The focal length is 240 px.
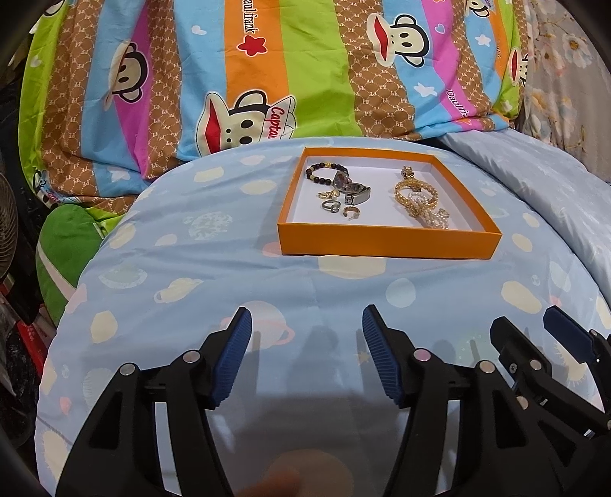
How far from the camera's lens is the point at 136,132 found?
16.47 inches

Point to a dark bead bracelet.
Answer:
[325, 172]

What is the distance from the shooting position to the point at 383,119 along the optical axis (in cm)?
45.0

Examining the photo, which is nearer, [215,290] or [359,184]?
[215,290]

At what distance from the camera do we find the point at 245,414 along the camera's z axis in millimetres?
108

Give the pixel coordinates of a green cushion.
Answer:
(65, 249)

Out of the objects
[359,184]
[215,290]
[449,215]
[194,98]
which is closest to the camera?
[215,290]

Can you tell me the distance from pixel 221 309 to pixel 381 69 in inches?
24.62

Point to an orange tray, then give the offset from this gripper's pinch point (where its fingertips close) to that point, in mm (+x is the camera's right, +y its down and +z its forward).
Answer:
[388, 242], offset (68, -40, 53)

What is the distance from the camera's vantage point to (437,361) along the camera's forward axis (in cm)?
6.8

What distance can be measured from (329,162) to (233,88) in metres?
0.27

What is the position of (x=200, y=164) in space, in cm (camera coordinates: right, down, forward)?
(-20.0, -15.9, 39.6)

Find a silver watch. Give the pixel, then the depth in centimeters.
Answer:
[353,190], 28.0 centimeters

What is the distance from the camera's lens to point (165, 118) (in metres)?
0.43

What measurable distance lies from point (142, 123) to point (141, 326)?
0.53m

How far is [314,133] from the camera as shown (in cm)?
44.6

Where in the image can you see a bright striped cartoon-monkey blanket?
(267, 77)

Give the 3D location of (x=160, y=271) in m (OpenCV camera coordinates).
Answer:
(-0.140, 0.022, 0.196)

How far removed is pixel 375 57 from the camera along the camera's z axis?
0.43 meters

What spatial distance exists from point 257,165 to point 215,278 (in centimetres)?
23.5

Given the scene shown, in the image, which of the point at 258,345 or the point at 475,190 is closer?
the point at 258,345

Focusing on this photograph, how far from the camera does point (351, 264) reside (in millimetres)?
190
